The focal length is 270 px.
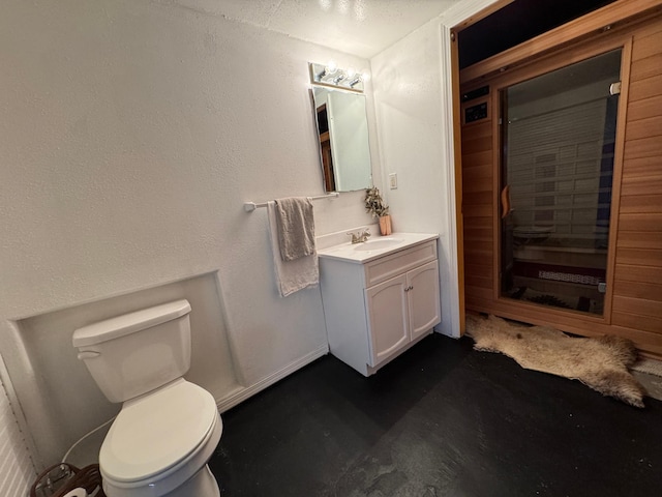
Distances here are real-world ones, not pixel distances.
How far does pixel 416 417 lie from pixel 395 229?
1.36 metres

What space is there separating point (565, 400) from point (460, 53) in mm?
2477

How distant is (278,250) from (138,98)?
1001 millimetres

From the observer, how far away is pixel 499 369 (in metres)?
1.69

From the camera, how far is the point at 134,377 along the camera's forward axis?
1.20 meters

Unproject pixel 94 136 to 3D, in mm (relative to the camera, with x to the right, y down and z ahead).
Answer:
(-1043, -495, 1188)

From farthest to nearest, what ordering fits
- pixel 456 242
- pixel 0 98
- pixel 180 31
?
1. pixel 456 242
2. pixel 180 31
3. pixel 0 98

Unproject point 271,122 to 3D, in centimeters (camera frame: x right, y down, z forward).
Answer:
(-37, -78, 168)

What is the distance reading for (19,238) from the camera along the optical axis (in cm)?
107

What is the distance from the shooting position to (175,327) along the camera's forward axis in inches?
50.5

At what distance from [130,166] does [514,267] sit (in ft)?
8.87

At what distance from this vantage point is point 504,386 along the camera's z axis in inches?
60.9

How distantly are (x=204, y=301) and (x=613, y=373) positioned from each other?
7.52ft

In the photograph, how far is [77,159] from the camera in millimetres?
1162

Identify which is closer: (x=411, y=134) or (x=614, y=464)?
(x=614, y=464)

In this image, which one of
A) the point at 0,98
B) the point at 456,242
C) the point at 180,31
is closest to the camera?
the point at 0,98

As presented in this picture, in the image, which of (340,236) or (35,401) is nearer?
(35,401)

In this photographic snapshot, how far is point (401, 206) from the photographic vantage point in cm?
217

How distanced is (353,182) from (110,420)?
200 cm

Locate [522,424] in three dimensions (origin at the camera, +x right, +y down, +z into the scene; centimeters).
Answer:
(93, 85, 131)

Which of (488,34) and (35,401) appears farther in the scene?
(488,34)

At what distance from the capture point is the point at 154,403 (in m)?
1.15

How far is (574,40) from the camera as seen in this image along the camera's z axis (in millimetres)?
1573
